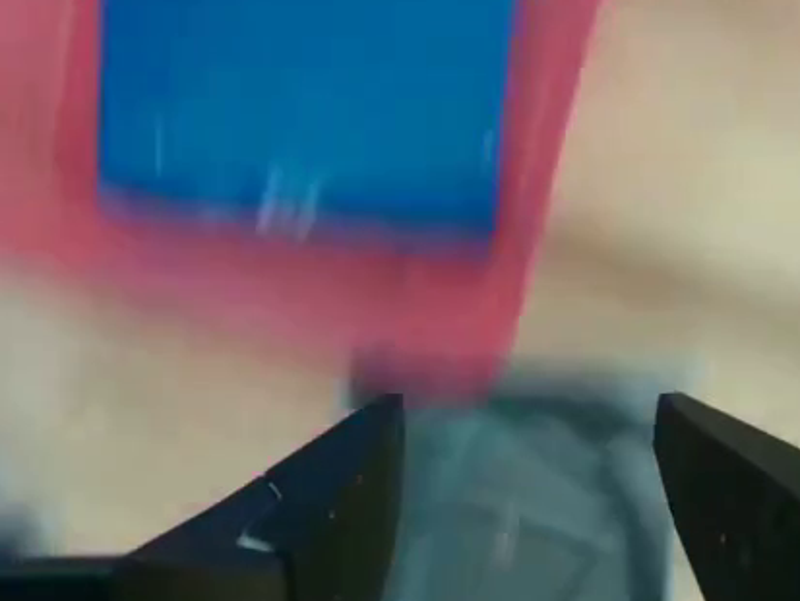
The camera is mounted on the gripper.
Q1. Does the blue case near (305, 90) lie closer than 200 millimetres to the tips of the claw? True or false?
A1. True.

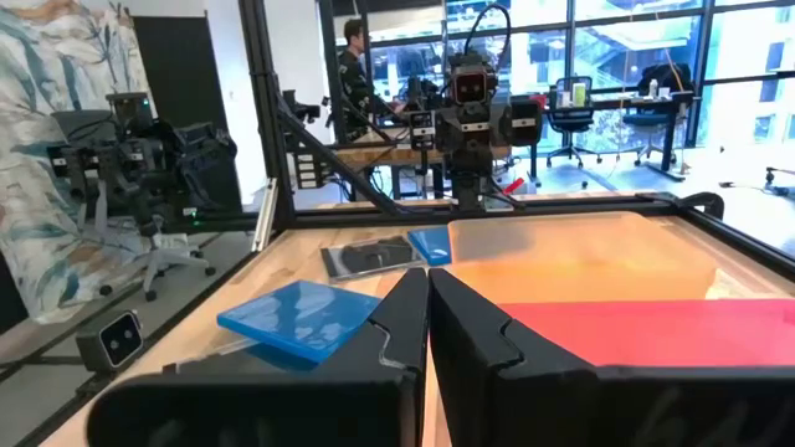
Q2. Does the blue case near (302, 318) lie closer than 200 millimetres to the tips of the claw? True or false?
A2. False.

